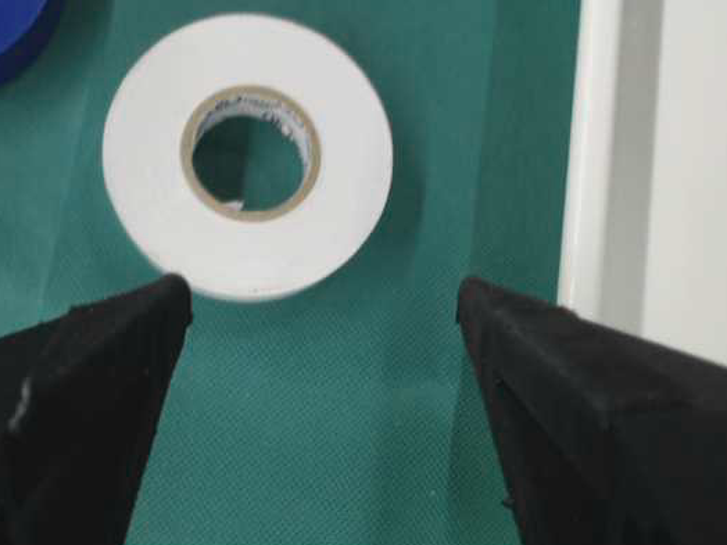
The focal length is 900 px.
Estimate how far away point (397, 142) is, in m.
0.261
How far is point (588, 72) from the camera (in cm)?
22.7
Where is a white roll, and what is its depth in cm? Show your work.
Pixel: (226, 67)
Edge pixels: (145, 54), (349, 258)
Apparent size = √((349 - 145)² + (258 - 54)²) = 288 px
Real size ≈ 7.5 cm
Distance from the camera = focal length · real size / apparent size = 900 · 7.5 / 288 = 23.4 cm
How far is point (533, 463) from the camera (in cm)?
12.5
